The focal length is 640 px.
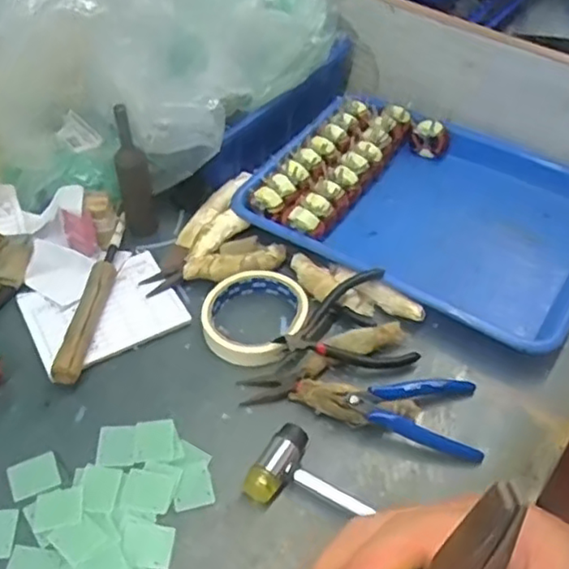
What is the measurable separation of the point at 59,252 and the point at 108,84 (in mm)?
160

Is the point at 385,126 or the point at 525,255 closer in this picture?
the point at 525,255

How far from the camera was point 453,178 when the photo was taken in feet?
2.384

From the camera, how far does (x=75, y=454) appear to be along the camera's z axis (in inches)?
19.22

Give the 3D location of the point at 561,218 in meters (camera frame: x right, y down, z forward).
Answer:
(0.281, -0.066, 0.672)

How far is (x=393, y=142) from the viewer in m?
0.710

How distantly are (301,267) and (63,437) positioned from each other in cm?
25.8

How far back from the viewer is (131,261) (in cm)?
61.3

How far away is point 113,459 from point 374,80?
0.540m

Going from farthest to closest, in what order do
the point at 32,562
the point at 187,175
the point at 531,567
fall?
the point at 187,175 > the point at 32,562 > the point at 531,567

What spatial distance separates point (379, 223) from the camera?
67.5cm

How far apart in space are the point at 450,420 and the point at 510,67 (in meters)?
0.371

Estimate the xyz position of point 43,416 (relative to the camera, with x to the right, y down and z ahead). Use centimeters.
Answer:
(-19.6, 10.8, 51.2)

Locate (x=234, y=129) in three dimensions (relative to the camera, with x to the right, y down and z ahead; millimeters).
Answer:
(-50, -156, 657)

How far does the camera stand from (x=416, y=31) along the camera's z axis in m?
0.717

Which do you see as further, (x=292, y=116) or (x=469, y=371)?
(x=292, y=116)

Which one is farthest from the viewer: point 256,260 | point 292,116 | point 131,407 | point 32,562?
point 292,116

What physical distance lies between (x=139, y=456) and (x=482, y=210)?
431 millimetres

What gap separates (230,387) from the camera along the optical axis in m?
0.531

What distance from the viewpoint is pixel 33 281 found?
58.9 cm

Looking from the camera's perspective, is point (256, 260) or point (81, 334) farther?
point (256, 260)

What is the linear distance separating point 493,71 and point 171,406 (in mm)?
471

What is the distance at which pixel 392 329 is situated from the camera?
21.58 inches
